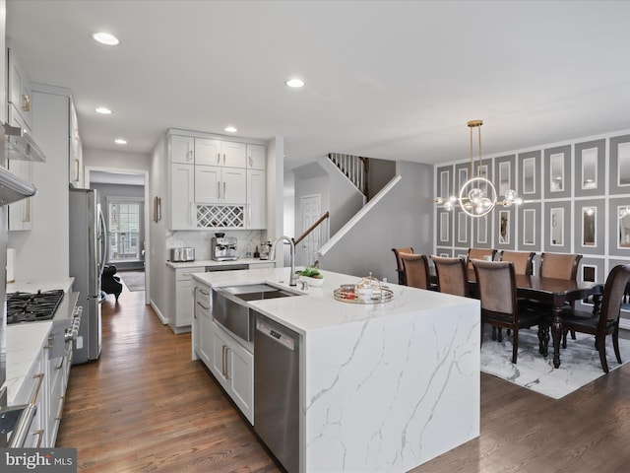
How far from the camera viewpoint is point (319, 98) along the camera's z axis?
3.66m

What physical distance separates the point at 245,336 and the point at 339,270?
429 cm

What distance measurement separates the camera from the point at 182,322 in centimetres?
471

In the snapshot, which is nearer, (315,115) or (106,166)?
(315,115)

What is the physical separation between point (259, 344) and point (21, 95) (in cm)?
268

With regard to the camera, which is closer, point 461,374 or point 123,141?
point 461,374

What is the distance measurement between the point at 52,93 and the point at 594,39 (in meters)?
4.36

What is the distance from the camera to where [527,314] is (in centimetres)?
382

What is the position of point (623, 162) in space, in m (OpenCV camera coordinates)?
(4.16, -1.00, 5.00)

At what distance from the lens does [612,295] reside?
337cm

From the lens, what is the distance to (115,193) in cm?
1080

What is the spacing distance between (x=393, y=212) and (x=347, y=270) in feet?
4.92

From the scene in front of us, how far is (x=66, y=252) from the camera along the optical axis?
11.2 feet

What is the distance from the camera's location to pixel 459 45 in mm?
2617

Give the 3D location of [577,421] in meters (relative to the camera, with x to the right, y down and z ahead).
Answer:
(1.83, 1.29, 2.59)

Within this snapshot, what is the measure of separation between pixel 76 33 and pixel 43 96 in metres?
1.23

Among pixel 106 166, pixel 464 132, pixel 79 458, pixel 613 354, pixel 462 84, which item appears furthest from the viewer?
pixel 106 166

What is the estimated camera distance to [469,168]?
6938 mm

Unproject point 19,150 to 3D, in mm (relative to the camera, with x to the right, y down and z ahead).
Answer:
(-1376, -401, 1725)

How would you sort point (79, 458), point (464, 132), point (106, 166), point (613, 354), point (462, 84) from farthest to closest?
point (106, 166) → point (464, 132) → point (613, 354) → point (462, 84) → point (79, 458)

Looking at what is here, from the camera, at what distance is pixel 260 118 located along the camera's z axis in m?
4.34

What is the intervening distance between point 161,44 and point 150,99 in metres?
1.21

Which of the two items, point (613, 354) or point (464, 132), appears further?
point (464, 132)
